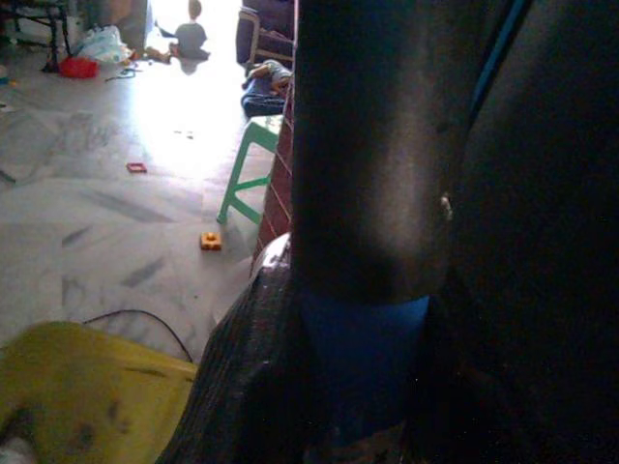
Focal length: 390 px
From the camera's point of view, which is nearer: the surface at (496, 114) or the blue handle at pixel (363, 362)?
A: the surface at (496, 114) B: the blue handle at pixel (363, 362)
Answer: B: the blue handle at pixel (363, 362)
Which is further into the scene, the surface at (369, 420) or the surface at (545, 68)?
A: the surface at (369, 420) B: the surface at (545, 68)
Answer: B: the surface at (545, 68)
Pick the nearer of the surface at (262, 316) and the surface at (116, 328).
A: the surface at (262, 316) B: the surface at (116, 328)
Answer: A: the surface at (262, 316)
How far off is the surface at (166, 290) from whoever took this picture?
A: 0.596 metres B: 1.200 metres C: 0.296 metres
Answer: B: 1.200 metres
I need to know if the surface at (383, 323) is closer than 0.08 metres to the camera.
A: Yes B: No
Answer: A: Yes
